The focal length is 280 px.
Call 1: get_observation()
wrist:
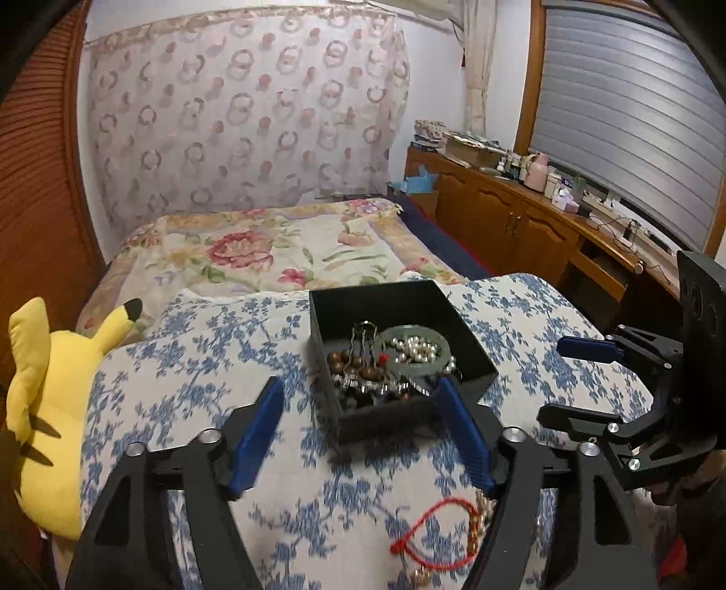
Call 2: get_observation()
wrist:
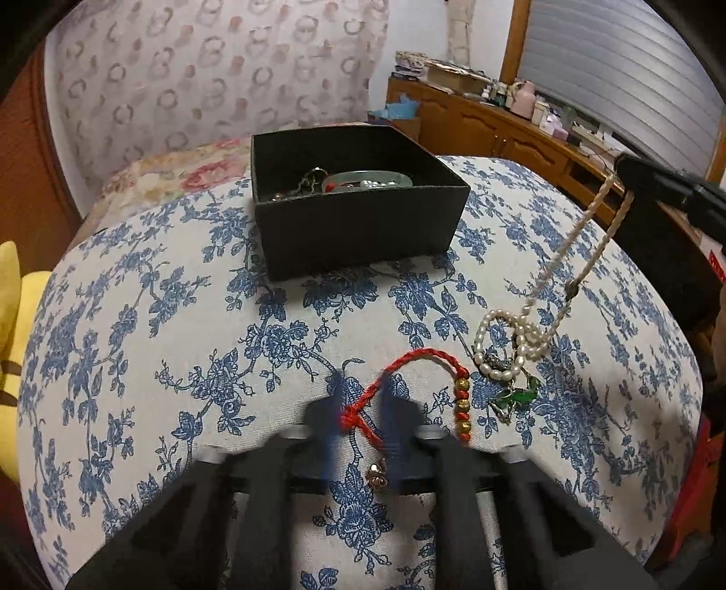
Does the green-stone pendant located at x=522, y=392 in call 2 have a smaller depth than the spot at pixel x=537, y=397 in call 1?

yes

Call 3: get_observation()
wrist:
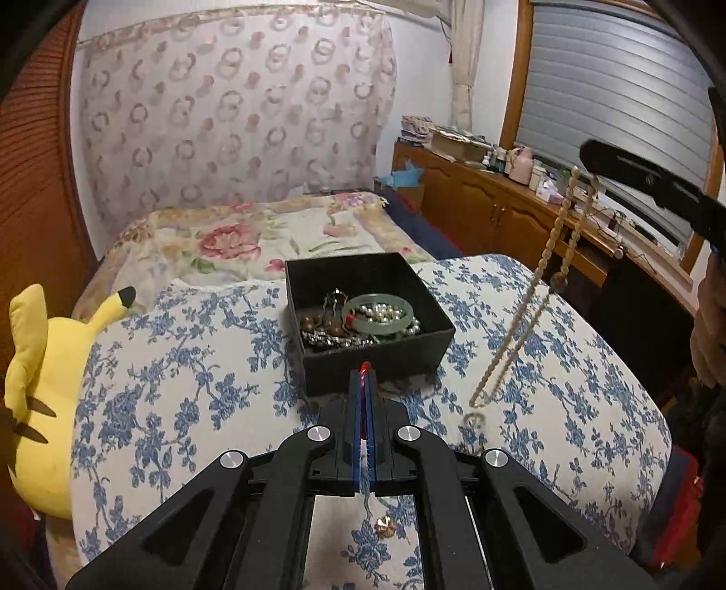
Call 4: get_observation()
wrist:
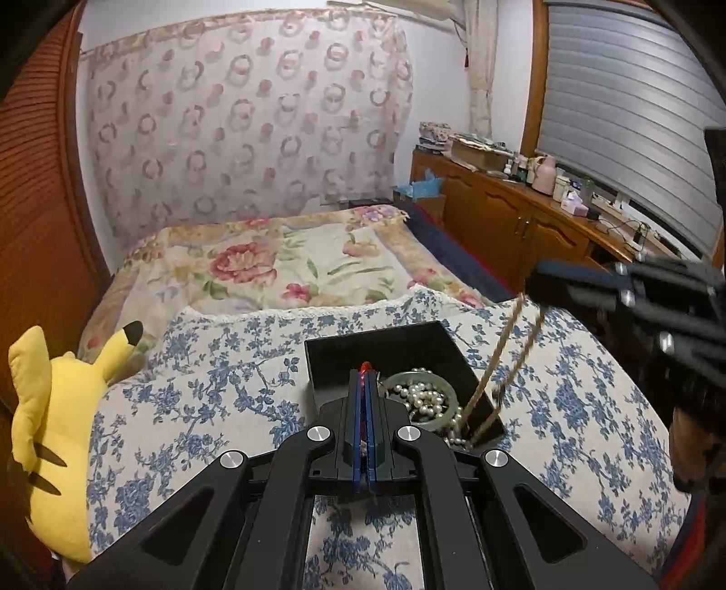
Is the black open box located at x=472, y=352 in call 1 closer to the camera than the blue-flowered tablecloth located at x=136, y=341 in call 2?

no

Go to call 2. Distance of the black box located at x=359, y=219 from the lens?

14.6cm

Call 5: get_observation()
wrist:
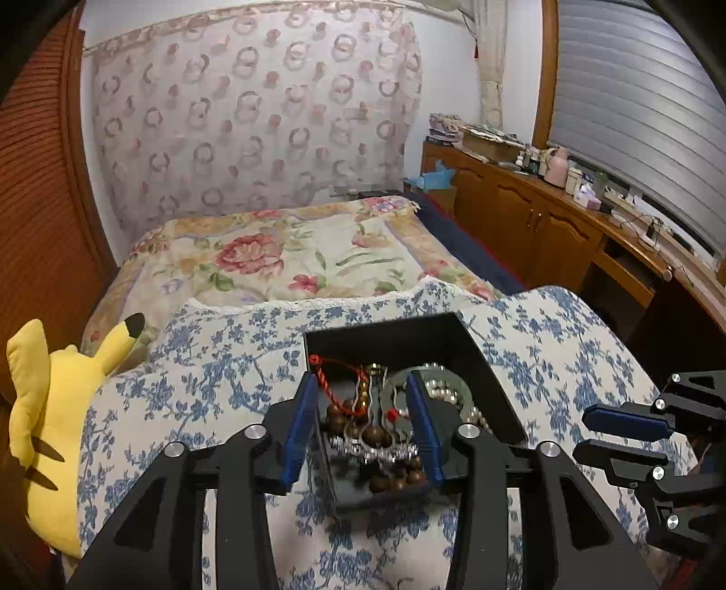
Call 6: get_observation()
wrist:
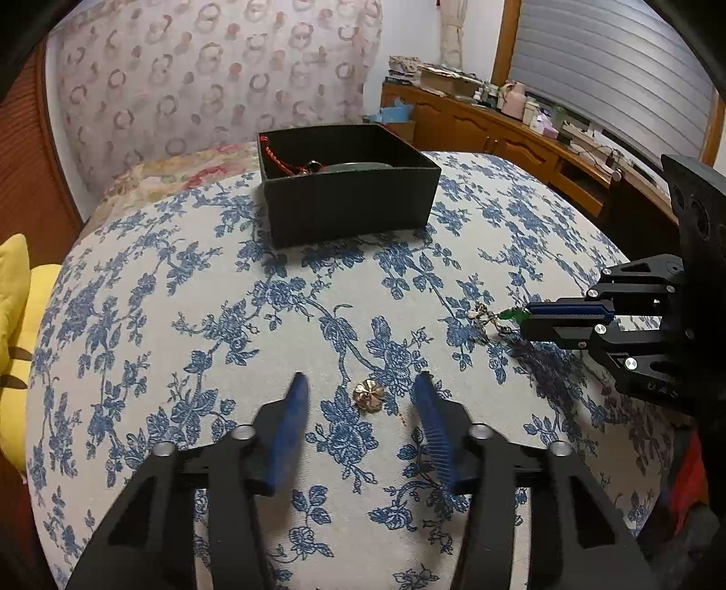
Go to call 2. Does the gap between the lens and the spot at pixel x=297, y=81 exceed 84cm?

yes

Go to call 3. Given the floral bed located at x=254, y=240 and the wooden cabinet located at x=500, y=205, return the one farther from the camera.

the wooden cabinet

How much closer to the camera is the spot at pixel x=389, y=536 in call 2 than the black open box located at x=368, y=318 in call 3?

18.6cm

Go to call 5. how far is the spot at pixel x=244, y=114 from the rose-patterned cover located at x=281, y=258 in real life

123.5cm

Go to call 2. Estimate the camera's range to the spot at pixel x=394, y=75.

158.2cm

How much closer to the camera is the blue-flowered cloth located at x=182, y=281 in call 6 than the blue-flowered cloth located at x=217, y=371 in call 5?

6.8cm

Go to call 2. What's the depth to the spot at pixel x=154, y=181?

76.7cm

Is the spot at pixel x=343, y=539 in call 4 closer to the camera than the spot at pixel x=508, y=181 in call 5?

yes

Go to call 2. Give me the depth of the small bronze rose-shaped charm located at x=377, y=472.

10.3cm

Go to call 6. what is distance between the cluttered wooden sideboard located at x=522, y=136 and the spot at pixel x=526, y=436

146.3cm

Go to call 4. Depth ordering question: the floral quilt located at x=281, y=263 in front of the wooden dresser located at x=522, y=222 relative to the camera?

yes

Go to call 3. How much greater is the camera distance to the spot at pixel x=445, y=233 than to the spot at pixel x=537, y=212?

64.7cm

